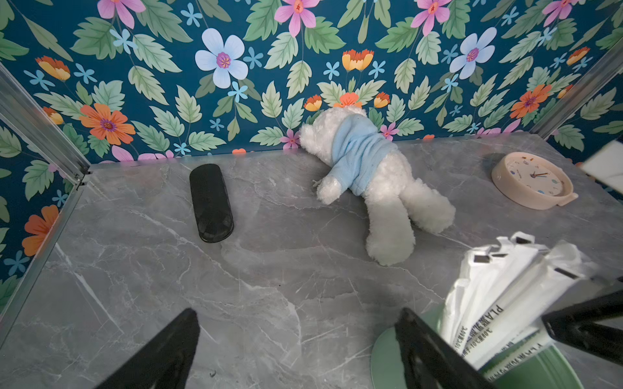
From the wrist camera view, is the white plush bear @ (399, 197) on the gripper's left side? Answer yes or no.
no
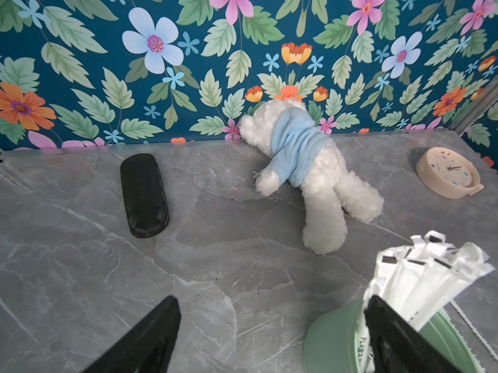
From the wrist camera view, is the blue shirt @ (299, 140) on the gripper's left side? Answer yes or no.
no
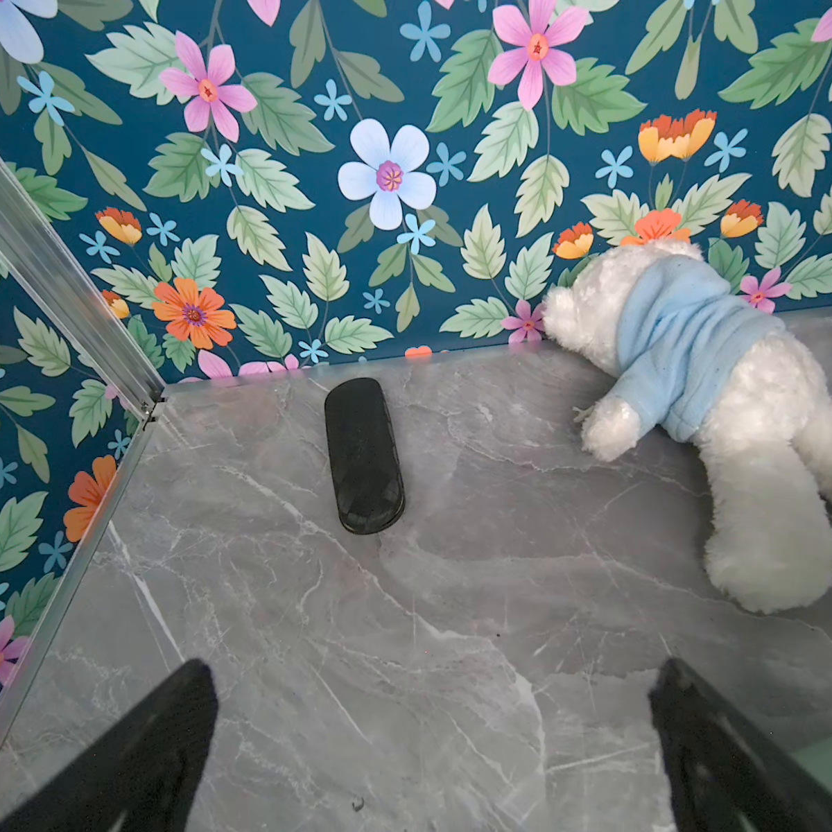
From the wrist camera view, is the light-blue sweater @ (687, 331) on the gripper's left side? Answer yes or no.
no
